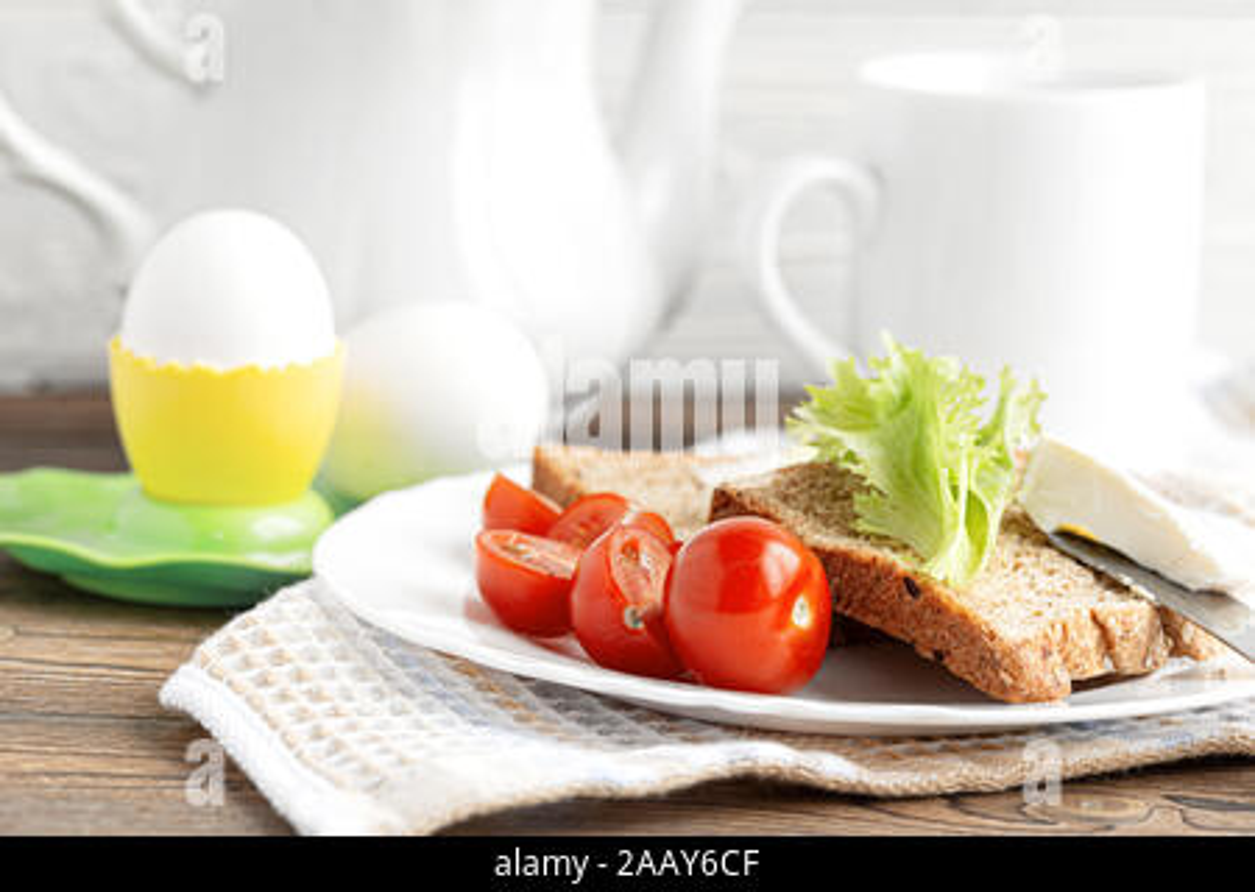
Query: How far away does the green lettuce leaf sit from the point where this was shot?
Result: Maybe 21.2 in.
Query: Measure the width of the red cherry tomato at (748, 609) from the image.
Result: The red cherry tomato at (748, 609): about 1.2 in.
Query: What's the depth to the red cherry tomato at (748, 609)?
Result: I'd estimate 20.0 in.
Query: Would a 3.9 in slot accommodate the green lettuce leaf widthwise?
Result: Yes
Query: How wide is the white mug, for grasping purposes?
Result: I'd put it at 2.8 in.
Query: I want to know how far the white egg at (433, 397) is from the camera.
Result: Around 25.5 in.
